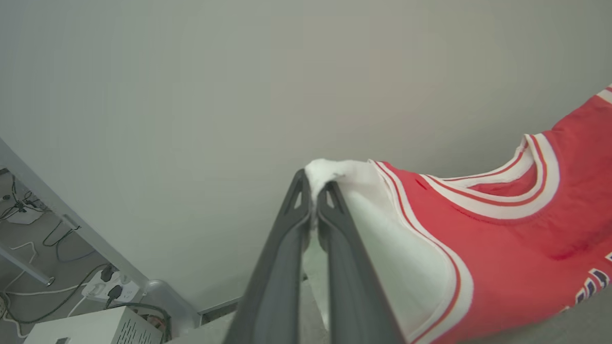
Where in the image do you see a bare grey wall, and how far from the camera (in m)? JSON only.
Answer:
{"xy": [231, 86], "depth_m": 0.324}

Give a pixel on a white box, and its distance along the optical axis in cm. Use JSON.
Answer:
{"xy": [92, 333], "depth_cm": 52.9}

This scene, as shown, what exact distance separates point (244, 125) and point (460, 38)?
1.142 ft

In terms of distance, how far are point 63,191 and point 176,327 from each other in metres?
0.404

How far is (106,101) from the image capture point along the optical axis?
0.297 meters

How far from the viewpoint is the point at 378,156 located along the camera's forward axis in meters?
0.449

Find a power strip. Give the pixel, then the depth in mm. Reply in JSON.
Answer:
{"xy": [108, 289], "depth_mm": 794}

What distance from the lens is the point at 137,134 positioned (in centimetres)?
32.9

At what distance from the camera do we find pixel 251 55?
1.014 ft

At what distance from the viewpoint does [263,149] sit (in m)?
0.387

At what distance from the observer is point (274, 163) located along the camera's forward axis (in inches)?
15.98

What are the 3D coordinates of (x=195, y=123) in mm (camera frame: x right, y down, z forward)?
(-153, -68, 339)

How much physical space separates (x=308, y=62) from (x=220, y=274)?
1.486 ft

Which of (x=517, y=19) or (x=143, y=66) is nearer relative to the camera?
(x=143, y=66)

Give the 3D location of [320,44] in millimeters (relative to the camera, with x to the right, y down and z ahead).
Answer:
(19, -168, 321)

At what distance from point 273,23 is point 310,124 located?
147mm

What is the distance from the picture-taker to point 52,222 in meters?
1.201

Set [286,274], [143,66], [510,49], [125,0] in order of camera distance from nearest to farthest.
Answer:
[286,274], [125,0], [143,66], [510,49]

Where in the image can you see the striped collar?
(494, 200)

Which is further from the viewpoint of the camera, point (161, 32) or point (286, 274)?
point (161, 32)

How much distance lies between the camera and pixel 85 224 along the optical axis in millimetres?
388
